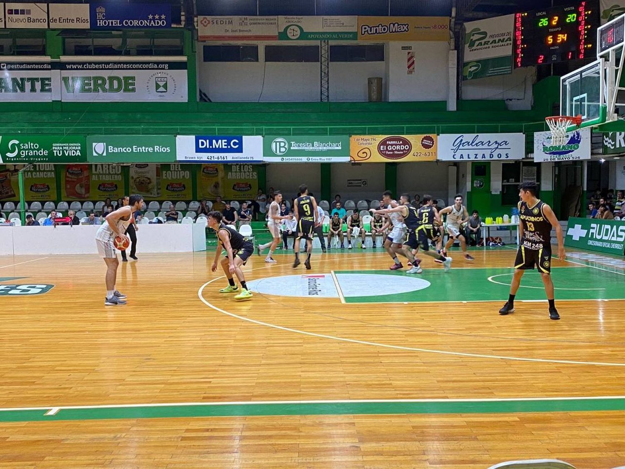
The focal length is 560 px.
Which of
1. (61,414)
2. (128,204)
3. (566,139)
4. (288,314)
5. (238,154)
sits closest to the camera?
(61,414)

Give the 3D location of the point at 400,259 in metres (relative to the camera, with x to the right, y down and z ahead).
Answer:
(2.37, 0.68, 15.05)

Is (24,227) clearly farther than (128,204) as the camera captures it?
Yes

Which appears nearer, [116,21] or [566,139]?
[566,139]

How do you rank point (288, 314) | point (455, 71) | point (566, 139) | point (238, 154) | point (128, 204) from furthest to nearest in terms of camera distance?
point (455, 71)
point (238, 154)
point (566, 139)
point (128, 204)
point (288, 314)

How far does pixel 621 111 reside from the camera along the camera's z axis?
1530 cm

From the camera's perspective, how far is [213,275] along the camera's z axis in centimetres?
1244

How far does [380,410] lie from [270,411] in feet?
2.77

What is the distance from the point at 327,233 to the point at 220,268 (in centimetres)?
660

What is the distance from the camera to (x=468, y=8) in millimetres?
23688

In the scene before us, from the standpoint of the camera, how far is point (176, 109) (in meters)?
24.9

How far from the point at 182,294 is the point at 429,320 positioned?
4611 mm

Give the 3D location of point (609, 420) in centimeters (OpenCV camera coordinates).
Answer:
(215, 135, 405)

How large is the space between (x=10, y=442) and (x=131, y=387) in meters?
1.20

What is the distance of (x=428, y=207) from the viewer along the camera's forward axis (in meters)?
12.7

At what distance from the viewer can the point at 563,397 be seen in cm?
453

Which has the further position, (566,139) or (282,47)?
(282,47)

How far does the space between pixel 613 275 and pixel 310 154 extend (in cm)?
1205

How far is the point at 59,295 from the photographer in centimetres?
1002

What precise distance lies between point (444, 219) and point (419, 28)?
9.19m

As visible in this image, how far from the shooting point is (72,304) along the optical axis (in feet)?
30.1

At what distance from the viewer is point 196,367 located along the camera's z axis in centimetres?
550

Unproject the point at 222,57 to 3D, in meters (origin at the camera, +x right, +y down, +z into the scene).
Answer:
(-4.17, -8.22, 25.97)
